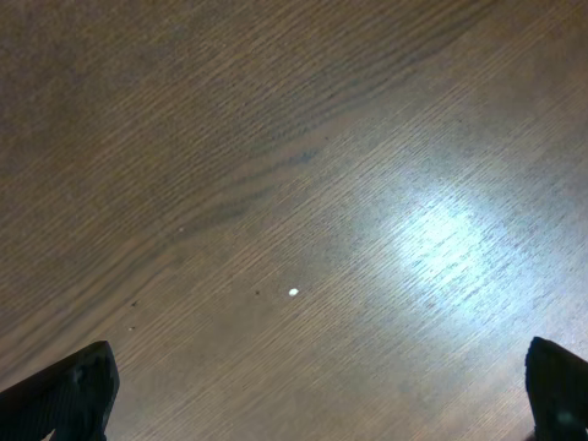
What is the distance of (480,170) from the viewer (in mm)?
257

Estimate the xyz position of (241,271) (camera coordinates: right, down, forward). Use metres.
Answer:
(-0.030, 0.030, 0.234)

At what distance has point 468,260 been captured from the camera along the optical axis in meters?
0.27

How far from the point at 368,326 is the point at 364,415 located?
0.232 ft

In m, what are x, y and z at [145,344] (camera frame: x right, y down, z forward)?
(-0.085, 0.072, 0.231)

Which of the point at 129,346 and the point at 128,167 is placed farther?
the point at 129,346

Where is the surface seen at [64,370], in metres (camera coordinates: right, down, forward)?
(-0.044, 0.029, 0.078)

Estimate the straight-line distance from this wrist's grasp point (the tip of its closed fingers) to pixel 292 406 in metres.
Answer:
0.19

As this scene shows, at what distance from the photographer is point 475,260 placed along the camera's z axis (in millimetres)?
273

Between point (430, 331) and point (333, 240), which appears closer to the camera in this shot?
point (333, 240)

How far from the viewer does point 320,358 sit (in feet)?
0.86

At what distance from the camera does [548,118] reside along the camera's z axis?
0.853ft

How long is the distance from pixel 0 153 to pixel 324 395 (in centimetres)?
23.3

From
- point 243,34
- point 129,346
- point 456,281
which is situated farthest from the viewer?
point 456,281

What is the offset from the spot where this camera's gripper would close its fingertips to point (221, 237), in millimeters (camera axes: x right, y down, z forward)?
(-44, -25, 132)

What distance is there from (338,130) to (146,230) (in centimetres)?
12.0

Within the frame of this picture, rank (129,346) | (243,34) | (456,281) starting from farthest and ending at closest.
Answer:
(456,281) > (129,346) > (243,34)

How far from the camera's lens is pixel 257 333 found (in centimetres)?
24.6

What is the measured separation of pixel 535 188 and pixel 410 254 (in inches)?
4.06

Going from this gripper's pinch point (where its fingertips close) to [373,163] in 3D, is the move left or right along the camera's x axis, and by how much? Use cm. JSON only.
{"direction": "right", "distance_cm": 4.5}

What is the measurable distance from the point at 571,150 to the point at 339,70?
0.590ft

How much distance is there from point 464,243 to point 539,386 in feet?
0.63

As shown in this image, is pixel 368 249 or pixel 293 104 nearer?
pixel 293 104

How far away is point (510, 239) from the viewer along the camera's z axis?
0.904 ft

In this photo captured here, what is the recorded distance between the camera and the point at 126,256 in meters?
0.22

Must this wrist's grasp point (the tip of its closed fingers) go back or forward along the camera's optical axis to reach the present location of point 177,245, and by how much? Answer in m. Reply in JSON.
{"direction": "forward", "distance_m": 0.127}

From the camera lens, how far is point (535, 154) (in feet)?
0.87
